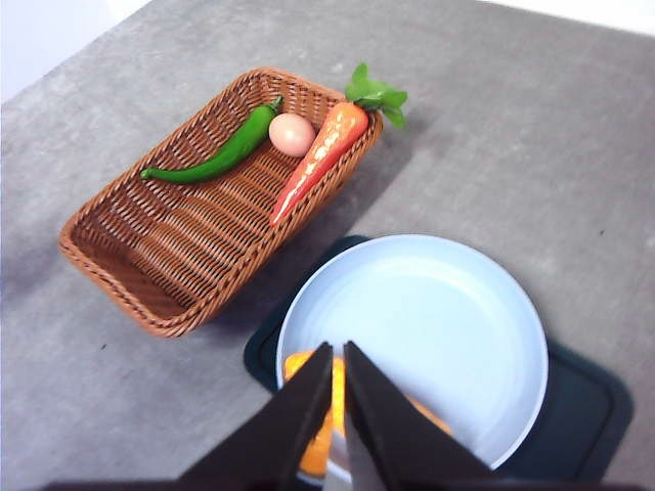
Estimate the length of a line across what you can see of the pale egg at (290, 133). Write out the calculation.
Physical size ≈ 4.2 cm
Opposite edges: (280, 152), (301, 116)
Apparent size = √((301 - 280)² + (152 - 116)²) = 42 px
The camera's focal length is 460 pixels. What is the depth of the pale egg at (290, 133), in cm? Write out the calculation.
Distance = focal length · physical size / apparent size = 460 · 4.2 / 42 = 46.0 cm
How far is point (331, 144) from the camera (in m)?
0.43
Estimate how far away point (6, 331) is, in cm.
45.9
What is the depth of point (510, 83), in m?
0.54
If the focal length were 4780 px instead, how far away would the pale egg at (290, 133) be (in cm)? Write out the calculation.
Distance = focal length · physical size / apparent size = 4780 · 4.2 / 42 = 478.0 cm
